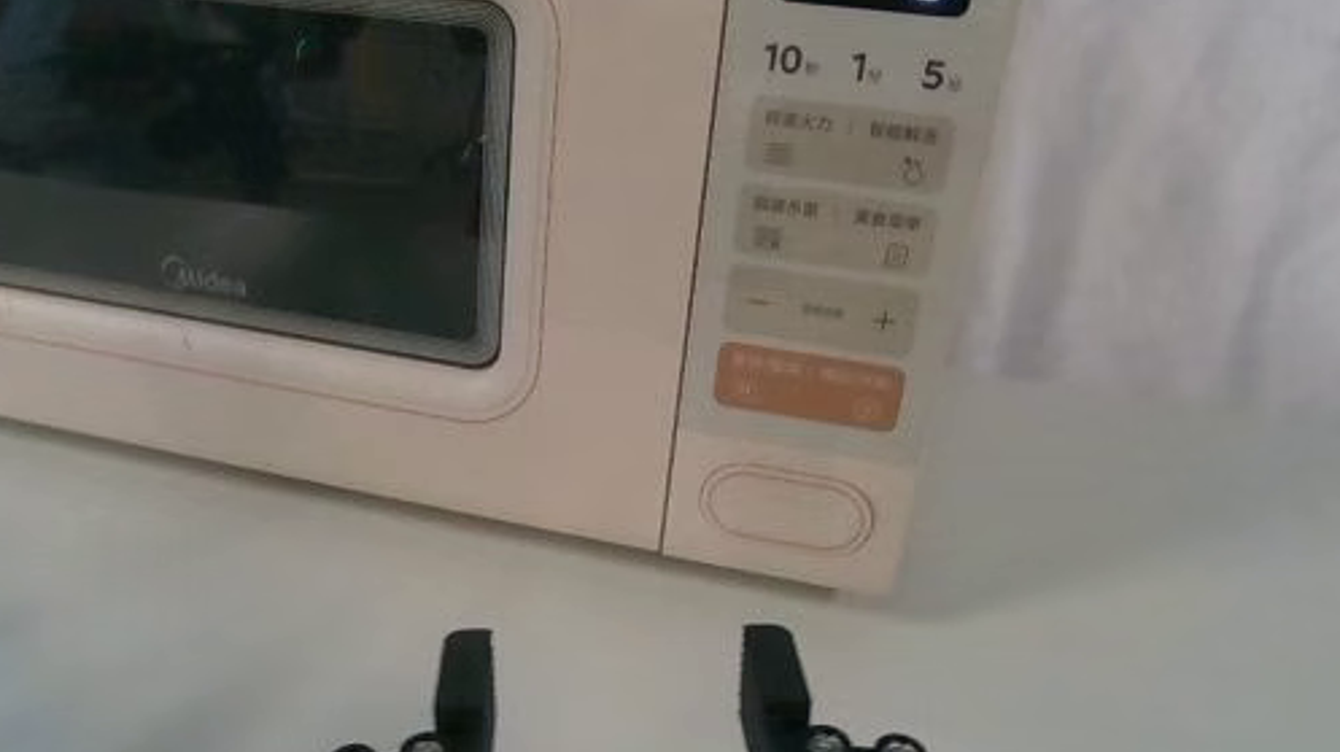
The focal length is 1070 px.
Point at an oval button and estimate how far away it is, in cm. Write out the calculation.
Position in the image: (785, 510)
Edges: (702, 494), (875, 521)
Apparent size = √((875 − 702)² + (521 − 494)²) = 175 px
True size ≈ 5.8 cm
Depth = focal length × true size ÷ apparent size = 1070 × 5.8 ÷ 175 = 35.5 cm
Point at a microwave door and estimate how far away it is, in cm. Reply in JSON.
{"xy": [222, 157], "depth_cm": 37.2}
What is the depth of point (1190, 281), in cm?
61.9
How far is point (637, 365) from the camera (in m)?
0.355
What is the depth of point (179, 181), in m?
0.380
